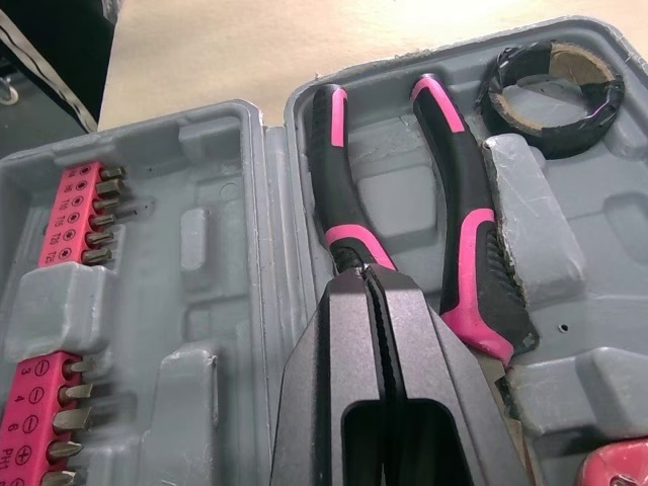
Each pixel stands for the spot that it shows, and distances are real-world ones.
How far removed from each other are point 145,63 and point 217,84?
5.7 cm

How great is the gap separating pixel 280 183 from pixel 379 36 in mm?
103

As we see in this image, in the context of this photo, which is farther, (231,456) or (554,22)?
(554,22)

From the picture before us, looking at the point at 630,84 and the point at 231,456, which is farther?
the point at 630,84

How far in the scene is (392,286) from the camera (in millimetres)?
80

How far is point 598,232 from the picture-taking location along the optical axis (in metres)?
0.106

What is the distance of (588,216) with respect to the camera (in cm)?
10.9

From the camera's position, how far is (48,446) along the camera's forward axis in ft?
0.345

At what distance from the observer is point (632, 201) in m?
0.108

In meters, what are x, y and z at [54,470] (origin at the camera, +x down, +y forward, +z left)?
(0.060, 0.104, 0.073)

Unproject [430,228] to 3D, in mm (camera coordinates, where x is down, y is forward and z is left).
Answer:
(-5, 119, -30)

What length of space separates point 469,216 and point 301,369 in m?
0.068

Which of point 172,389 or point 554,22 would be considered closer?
point 172,389

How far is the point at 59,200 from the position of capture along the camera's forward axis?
14.8 centimetres

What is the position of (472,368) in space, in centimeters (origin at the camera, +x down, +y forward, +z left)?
(2.0, 6.4, -2.3)

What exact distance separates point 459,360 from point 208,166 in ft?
0.384

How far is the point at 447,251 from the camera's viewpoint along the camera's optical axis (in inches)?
4.29

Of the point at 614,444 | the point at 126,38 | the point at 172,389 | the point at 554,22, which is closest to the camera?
the point at 614,444

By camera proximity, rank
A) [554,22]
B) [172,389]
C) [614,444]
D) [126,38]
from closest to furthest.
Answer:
[614,444]
[172,389]
[554,22]
[126,38]

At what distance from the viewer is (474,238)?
0.105 metres

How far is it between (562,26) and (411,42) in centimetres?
6.1

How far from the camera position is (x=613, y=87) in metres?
0.123

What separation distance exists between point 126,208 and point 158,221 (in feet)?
0.058
